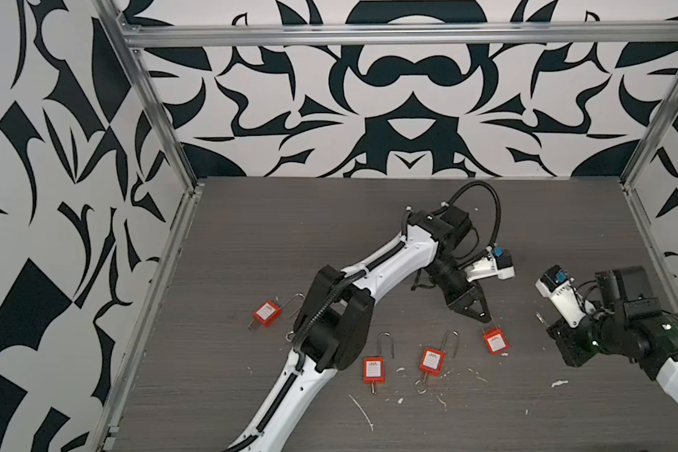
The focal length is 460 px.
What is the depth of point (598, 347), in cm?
67.5
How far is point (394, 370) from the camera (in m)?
0.909
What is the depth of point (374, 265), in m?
0.672
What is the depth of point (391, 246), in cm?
71.6
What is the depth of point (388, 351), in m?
0.939
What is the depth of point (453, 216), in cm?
86.9
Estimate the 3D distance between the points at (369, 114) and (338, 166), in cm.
19.1
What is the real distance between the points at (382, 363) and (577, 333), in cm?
38.2
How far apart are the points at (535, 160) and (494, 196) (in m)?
0.405
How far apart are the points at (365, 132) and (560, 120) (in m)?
0.492
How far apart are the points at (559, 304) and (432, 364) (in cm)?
28.8
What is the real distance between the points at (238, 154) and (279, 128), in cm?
15.3
